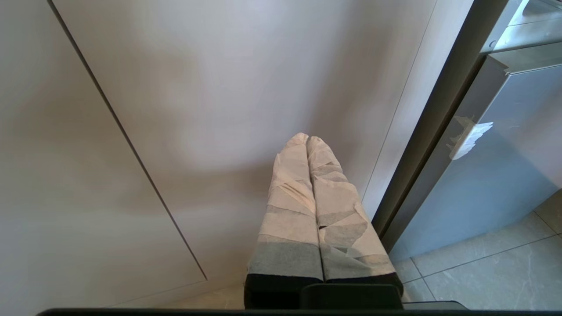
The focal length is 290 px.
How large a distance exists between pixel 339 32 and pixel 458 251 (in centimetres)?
103.8

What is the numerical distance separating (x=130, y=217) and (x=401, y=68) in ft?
1.818

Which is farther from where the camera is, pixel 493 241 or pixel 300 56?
pixel 493 241

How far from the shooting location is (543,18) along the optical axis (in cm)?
45.8

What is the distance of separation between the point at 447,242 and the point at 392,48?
86.3 centimetres

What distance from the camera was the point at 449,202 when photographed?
2.404 ft

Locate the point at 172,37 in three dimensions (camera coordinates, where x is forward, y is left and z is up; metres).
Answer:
(0.329, 0.122, 0.144)

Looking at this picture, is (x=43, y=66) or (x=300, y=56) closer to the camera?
(x=43, y=66)

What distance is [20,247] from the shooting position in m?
0.517

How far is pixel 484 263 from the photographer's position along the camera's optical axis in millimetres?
1041

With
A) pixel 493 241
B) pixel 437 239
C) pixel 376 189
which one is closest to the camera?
pixel 376 189

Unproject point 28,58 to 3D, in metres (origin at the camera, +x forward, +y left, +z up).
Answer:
(0.302, 0.263, 0.110)

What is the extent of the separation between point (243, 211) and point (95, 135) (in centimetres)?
33.7

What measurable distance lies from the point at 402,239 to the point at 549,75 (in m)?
0.554

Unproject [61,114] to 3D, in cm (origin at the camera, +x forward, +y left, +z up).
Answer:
(35.7, 27.0, 6.0)

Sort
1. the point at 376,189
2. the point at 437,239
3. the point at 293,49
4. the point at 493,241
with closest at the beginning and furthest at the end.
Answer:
the point at 293,49
the point at 376,189
the point at 437,239
the point at 493,241

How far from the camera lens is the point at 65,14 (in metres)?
0.284

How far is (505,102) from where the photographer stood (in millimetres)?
472

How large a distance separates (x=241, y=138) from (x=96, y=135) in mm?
206

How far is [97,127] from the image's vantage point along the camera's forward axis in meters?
0.385

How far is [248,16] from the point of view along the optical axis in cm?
33.7

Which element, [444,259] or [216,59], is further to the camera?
[444,259]

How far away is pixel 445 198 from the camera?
707 mm
